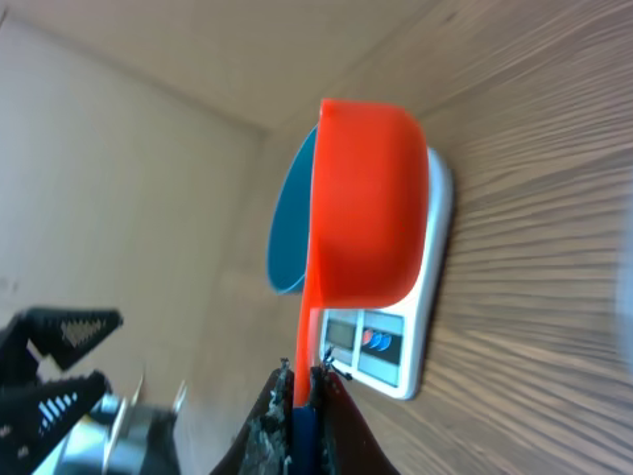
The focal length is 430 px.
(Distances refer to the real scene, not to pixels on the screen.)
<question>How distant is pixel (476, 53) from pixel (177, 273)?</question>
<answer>I get 913 mm.</answer>
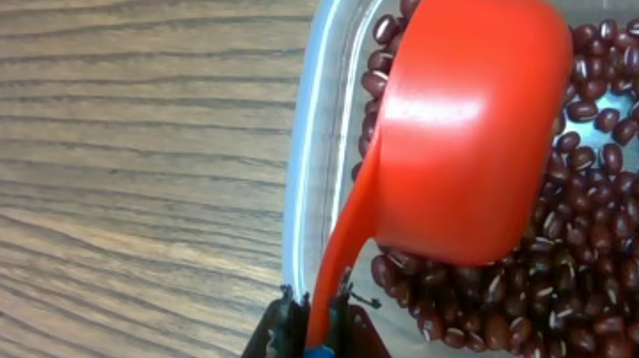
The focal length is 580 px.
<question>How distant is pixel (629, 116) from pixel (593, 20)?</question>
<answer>I get 28 mm.</answer>
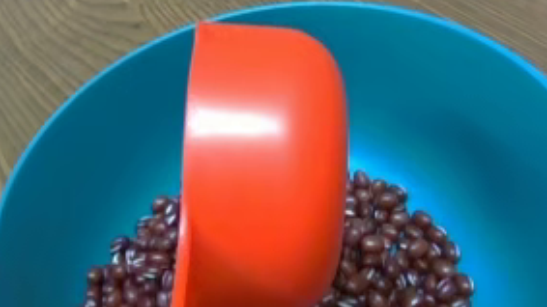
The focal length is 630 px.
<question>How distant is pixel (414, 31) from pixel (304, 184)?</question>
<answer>I get 122 mm.</answer>
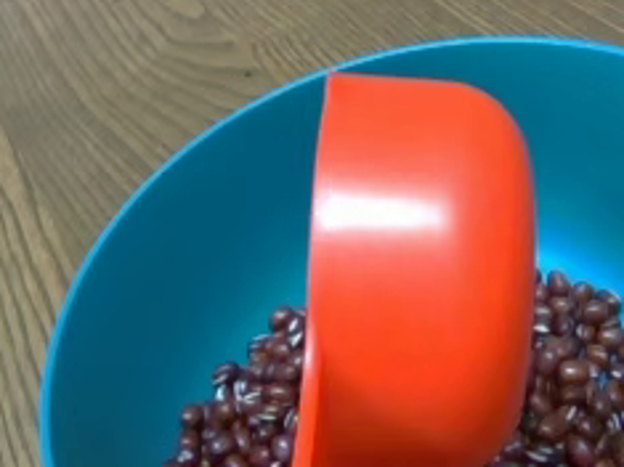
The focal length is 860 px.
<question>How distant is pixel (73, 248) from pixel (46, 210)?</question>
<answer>I get 33 mm.</answer>
